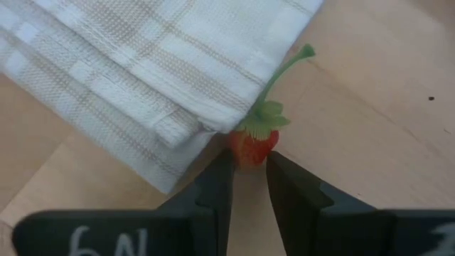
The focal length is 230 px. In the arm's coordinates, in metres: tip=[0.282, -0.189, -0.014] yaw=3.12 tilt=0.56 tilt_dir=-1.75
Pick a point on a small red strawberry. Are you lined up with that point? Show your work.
Small red strawberry: at (250, 145)
Where the gripper would land: (247, 166)
Gap right in the image ~ 0.001 m
Gap up in the image ~ 0.010 m
Image right, in the arm's axes = (cos(yaw), sin(yaw)) = (cos(3.12), sin(3.12)) = (-1.000, 0.022)
Image up, in the arm's axes = (-sin(yaw), cos(yaw)) = (-0.022, -1.000)
Move = gap right * image right + gap up * image up = 0.001 * (-1.000, 0.022) + 0.010 * (-0.022, -1.000) = (-0.001, -0.010) m
New position = tip + move = (0.282, -0.189) + (-0.001, -0.010) = (0.281, -0.199) m
Length of the move = sqrt((-0.001)**2 + (-0.010)**2) = 0.010 m
Lined up (within 0.02 m)? 0.010 < 0.02, so yes
